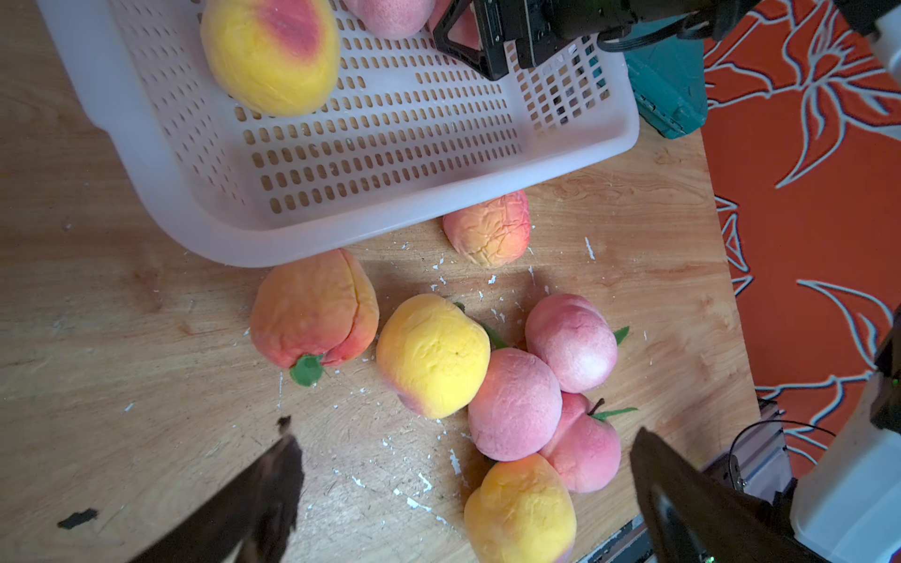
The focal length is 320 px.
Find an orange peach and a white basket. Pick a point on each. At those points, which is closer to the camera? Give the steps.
Orange peach: at (489, 229), depth: about 24.3 cm
White basket: at (423, 139), depth: about 28.7 cm
Depths: 24.3 < 28.7
Answer: orange peach
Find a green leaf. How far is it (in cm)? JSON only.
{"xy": [308, 370], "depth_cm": 18.9}
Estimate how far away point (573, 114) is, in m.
0.317
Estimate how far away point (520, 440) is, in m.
0.220
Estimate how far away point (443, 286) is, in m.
0.284
